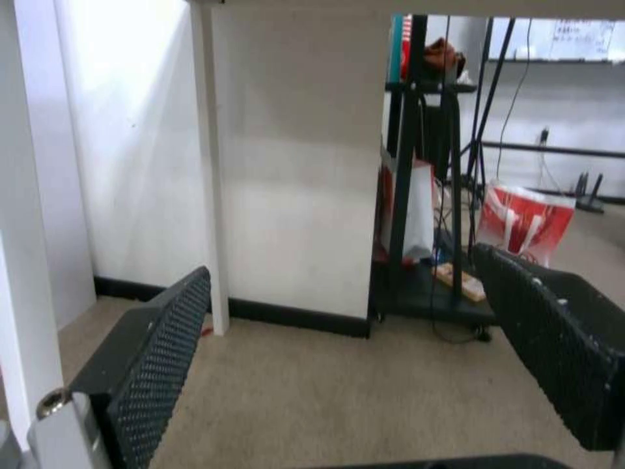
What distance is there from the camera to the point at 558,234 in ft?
3.798

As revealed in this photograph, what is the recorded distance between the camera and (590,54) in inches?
86.59

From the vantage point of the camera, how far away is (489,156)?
2.650 meters

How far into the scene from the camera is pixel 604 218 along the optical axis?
2304 millimetres

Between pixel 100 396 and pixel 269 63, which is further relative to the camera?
pixel 269 63

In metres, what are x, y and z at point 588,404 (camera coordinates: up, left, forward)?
(-0.027, -0.060, 0.068)

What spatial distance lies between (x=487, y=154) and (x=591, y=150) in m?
0.721

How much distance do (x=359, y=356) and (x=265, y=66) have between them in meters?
0.637

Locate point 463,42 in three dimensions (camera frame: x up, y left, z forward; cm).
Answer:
(114.1, -115.9, 241.3)

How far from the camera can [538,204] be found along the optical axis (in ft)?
3.888

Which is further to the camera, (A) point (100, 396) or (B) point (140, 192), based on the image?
(B) point (140, 192)

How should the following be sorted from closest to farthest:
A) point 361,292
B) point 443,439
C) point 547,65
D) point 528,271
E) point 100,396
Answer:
point 100,396 → point 528,271 → point 443,439 → point 361,292 → point 547,65

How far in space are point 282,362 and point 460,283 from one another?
0.597 metres

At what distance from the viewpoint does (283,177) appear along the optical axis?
87.5 cm

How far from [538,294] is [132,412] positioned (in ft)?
0.332

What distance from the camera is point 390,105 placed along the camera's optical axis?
1.281 meters

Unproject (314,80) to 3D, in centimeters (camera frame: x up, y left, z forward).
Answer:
(30.4, -0.5, 80.1)

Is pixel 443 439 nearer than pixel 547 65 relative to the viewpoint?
Yes

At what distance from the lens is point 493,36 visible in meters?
2.277

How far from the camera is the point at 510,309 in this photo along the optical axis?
0.095m

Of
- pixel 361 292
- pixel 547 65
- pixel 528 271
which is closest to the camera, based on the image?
pixel 528 271

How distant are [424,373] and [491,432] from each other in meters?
0.183

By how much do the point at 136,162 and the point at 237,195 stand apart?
1.032ft
